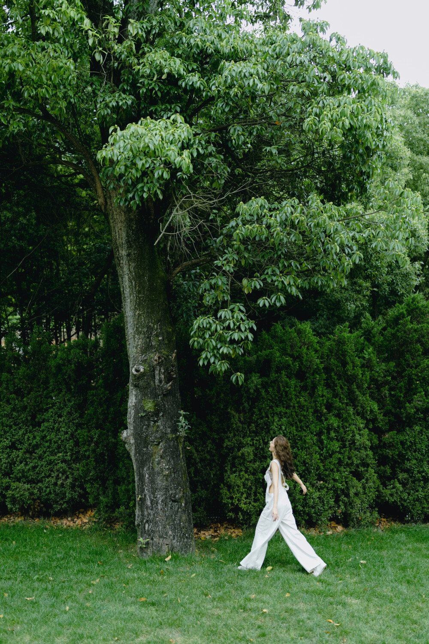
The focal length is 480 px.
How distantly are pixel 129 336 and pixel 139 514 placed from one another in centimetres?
245

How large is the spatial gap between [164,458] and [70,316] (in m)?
8.51

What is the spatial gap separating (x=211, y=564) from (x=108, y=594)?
146cm

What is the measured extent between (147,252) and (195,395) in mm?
2550

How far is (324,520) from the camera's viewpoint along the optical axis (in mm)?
7602

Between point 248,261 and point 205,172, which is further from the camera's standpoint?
point 205,172

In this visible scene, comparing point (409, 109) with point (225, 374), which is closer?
point (225, 374)

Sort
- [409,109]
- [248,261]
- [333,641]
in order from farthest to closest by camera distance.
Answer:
[409,109] → [248,261] → [333,641]

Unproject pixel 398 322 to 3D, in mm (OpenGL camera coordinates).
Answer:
(3206, -4, -8336)

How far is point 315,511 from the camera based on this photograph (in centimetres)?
760

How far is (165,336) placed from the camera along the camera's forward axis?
682 centimetres

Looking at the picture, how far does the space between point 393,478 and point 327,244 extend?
14.6 ft

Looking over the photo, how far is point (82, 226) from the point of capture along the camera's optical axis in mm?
14344

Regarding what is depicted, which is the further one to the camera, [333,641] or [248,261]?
[248,261]

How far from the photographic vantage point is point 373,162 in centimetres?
730

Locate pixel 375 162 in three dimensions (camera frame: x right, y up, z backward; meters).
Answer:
(2.46, 2.44, -7.31)

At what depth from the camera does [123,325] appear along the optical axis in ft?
27.5

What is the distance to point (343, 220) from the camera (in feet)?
21.0

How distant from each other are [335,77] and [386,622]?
6.89 m

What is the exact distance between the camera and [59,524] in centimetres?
816

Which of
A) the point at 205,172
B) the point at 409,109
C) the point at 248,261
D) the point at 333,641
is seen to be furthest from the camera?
the point at 409,109

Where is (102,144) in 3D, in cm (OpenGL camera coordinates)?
(-199, 314, -847)

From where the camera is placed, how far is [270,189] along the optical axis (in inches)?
312
